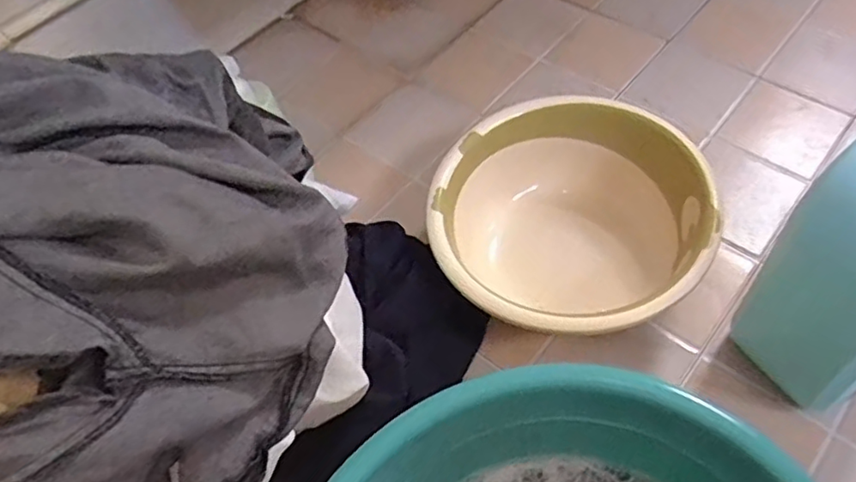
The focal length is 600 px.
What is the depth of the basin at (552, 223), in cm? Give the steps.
Edges: (426, 218), (723, 218)
Real size: about 35.5 cm
Size in pixels = 723 - 426 = 297 px
Distance = focal length * real size / size in pixels = 600 * 35.5 / 297 = 71.7 cm
